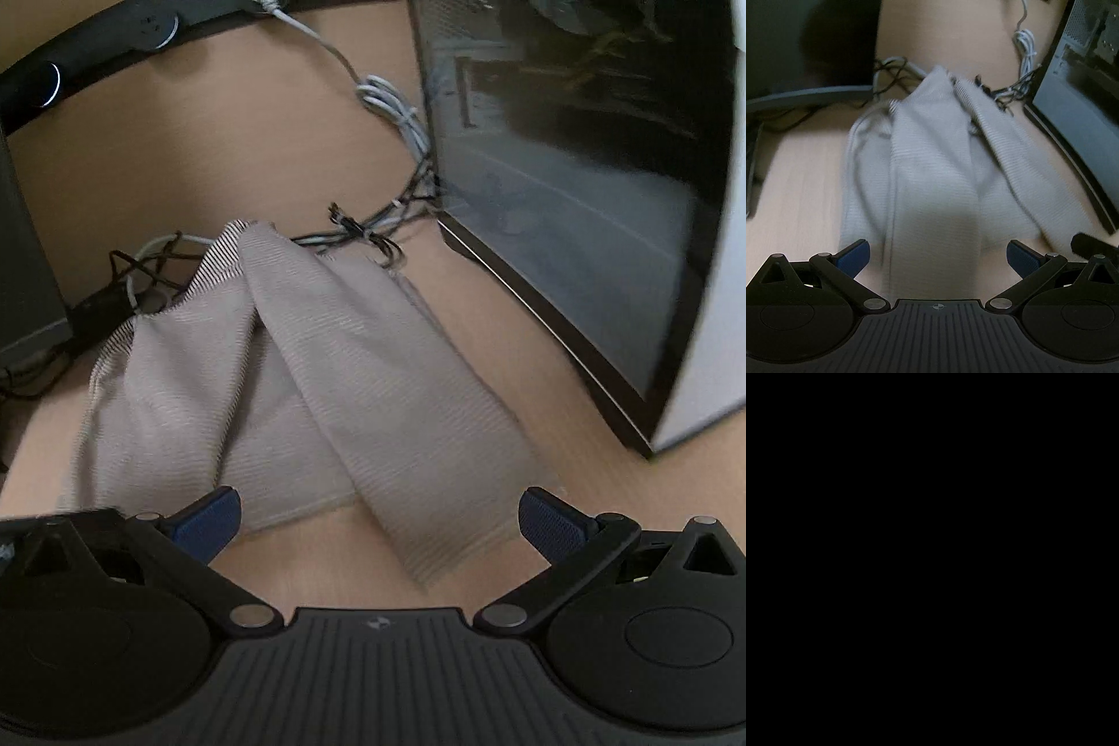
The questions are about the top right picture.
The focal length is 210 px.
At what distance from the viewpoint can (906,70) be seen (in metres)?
0.376

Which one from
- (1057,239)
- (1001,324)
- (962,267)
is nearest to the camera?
(1001,324)

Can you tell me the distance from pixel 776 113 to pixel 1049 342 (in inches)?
17.80

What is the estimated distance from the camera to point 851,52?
173 mm

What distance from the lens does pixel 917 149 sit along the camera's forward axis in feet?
0.876

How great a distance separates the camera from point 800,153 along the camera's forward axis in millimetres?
275

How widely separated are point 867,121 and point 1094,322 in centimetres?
31.9

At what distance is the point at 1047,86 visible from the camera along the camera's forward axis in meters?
0.387

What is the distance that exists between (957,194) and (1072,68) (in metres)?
0.356

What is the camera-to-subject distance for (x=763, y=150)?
0.264 metres

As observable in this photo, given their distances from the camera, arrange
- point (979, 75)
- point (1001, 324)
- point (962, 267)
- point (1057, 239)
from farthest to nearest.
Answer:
point (979, 75)
point (1057, 239)
point (962, 267)
point (1001, 324)

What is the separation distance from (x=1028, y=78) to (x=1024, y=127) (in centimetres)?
14.1

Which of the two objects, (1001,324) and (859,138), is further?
(859,138)

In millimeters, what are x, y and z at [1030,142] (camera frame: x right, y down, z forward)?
(173, -79, 347)

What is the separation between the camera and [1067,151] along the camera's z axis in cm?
36.4

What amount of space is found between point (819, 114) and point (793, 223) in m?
0.219

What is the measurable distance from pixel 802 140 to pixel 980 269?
31.8 centimetres

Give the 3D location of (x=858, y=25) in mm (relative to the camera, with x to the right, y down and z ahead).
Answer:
(-72, -154, 154)

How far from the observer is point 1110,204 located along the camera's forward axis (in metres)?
0.276

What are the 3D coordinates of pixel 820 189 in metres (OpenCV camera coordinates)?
(-0.142, 0.003, 0.247)

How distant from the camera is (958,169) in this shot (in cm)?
26.7

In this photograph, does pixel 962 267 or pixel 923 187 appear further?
pixel 923 187

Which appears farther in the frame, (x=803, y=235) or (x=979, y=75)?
(x=979, y=75)
